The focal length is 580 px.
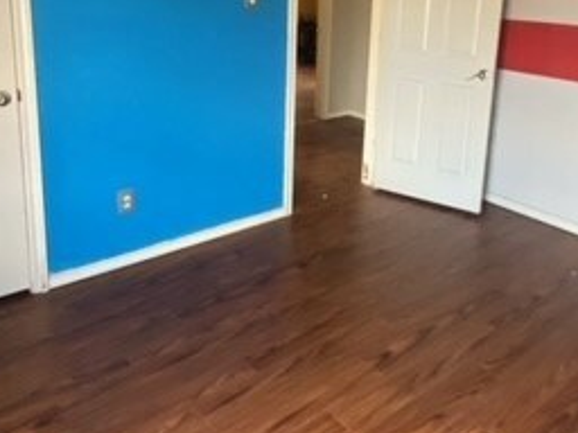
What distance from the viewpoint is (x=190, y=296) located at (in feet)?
8.93

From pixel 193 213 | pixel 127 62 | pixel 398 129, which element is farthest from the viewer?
pixel 398 129

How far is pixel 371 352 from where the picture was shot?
2.38 metres

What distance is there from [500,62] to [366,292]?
1.74 meters

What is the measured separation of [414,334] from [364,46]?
3.43 m

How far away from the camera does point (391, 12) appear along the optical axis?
351cm

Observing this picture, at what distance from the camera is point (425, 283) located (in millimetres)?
2843

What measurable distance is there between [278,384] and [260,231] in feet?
4.13

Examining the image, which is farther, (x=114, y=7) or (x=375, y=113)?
(x=375, y=113)

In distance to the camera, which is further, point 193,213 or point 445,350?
point 193,213

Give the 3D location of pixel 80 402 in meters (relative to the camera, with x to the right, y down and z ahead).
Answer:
(-0.68, 0.58, 2.14)

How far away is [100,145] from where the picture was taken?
2.67 m

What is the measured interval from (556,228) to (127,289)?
2385 mm

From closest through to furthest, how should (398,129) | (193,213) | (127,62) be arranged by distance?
(127,62) → (193,213) → (398,129)

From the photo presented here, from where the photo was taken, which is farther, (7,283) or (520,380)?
(7,283)

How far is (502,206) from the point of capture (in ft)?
12.1

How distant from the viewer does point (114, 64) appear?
2.56m

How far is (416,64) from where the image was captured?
3.51m

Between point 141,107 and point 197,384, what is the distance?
1256 millimetres

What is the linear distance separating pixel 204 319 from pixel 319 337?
0.49m

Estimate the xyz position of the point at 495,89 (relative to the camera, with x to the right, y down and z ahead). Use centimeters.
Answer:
(128, -80, 345)

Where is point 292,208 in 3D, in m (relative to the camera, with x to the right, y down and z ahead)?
(0.03, -0.08, 3.64)

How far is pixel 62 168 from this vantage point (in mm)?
2590
